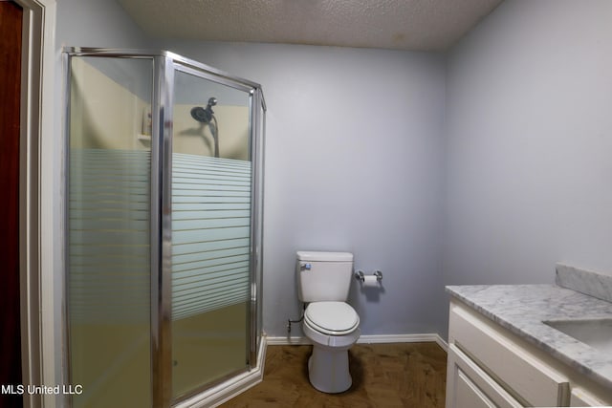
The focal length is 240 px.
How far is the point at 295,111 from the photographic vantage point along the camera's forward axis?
191cm

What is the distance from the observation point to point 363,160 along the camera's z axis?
1940mm

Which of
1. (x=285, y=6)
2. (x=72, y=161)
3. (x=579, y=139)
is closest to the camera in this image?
(x=579, y=139)

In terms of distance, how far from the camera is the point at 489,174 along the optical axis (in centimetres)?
150

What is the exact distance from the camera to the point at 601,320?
0.74 metres

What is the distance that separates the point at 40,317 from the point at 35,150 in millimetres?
726

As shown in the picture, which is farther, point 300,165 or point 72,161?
point 300,165

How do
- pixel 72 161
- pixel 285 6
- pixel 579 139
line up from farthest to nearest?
pixel 285 6, pixel 72 161, pixel 579 139

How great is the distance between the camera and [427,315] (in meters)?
2.00

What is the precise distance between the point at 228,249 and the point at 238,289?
0.91ft

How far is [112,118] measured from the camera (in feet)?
4.29

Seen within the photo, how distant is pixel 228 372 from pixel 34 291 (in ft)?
3.43

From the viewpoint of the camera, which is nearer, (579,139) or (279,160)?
(579,139)

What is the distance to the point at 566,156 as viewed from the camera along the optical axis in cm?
107

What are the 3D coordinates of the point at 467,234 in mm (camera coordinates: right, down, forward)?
(1142, 217, 1699)

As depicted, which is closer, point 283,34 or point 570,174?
point 570,174

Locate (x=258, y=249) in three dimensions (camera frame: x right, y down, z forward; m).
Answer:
(-0.33, 0.32, 1.68)

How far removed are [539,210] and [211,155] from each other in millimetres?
1759

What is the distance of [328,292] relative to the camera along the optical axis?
1772 millimetres

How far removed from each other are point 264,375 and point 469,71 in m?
2.52

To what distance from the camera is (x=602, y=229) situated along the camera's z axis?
0.94 metres

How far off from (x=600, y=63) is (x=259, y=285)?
208cm

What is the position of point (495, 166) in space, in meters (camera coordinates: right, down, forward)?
(1.15, -0.23, 1.45)
